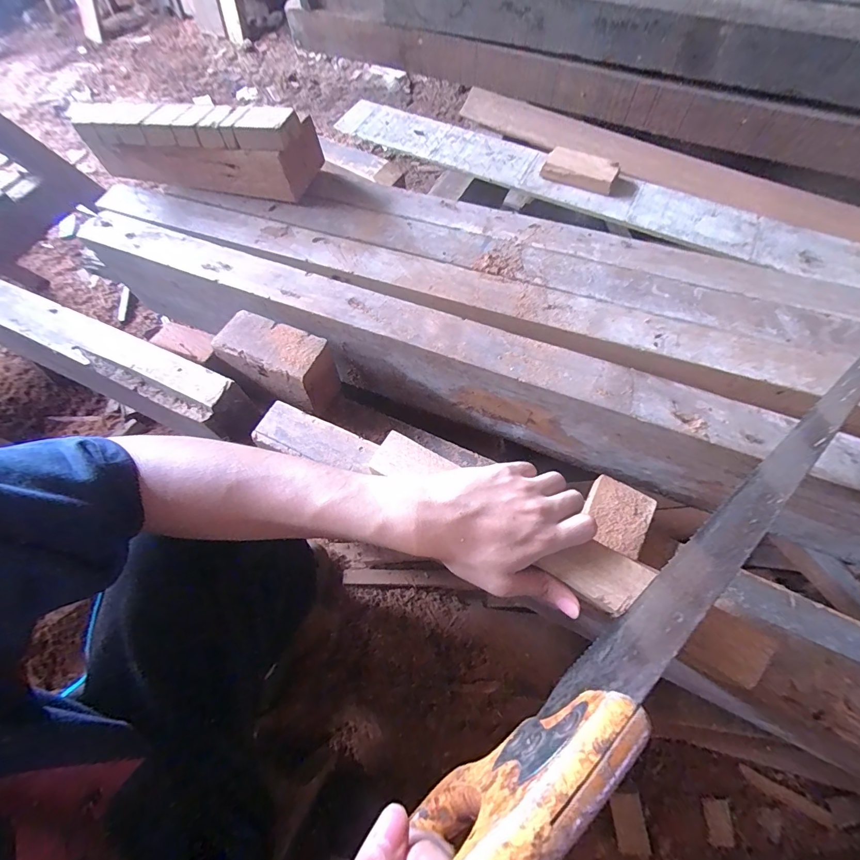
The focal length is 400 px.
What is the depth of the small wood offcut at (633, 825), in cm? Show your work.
Endpoints: (625, 792), (638, 859)
True size: about 9.1 cm
Size in pixels = sqrt((638 - 625)^2 + (859 - 792)^2) = 68 px
Depth = focal length * true size / size in pixels = 400 * 9.1 / 68 = 53.5 cm
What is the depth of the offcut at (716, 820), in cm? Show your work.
Endpoints: (714, 797), (723, 848)
True size: about 6.8 cm
Size in pixels = sqrt((723 - 714)^2 + (848 - 797)^2) = 52 px
Depth = focal length * true size / size in pixels = 400 * 6.8 / 52 = 52.3 cm
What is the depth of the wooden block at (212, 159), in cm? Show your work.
Endpoints: (81, 138), (324, 159)
True size: about 29.8 cm
Size in pixels = sqrt((324 - 81)^2 + (159 - 138)^2) = 244 px
Depth = focal length * true size / size in pixels = 400 * 29.8 / 244 = 48.9 cm
